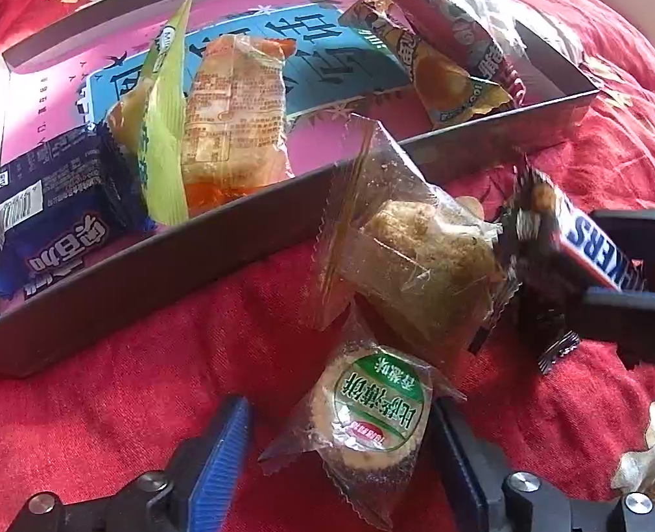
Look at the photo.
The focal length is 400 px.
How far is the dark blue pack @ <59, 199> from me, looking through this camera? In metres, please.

0.118 metres

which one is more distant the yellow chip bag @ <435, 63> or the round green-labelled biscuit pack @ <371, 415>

The yellow chip bag

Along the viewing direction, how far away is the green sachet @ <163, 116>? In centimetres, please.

11.4 centimetres

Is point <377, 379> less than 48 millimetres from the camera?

No

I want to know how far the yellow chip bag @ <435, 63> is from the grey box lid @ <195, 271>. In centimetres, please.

13.2 centimetres

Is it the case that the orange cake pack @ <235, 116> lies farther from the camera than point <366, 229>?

Yes

